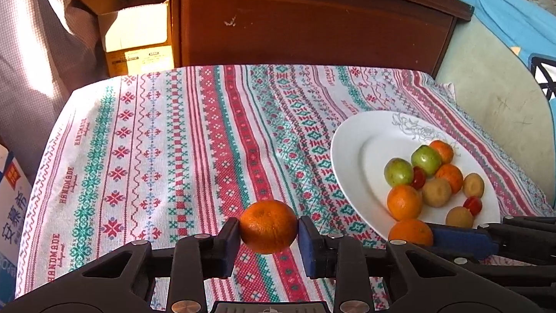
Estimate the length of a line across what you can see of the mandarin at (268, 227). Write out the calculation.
Real size ≈ 2.8 cm
Edge pixels: (267, 199), (270, 254)
Size in pixels = √((270 − 267)² + (254 − 199)²) = 55 px
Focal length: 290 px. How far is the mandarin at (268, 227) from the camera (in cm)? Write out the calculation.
Depth = focal length × real size ÷ size in pixels = 290 × 2.8 ÷ 55 = 14.8 cm
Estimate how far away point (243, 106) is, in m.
0.323
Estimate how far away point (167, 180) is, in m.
0.234
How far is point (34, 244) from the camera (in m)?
0.161
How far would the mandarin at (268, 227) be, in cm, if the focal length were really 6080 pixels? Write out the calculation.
Depth = focal length × real size ÷ size in pixels = 6080 × 2.8 ÷ 55 = 309.5 cm
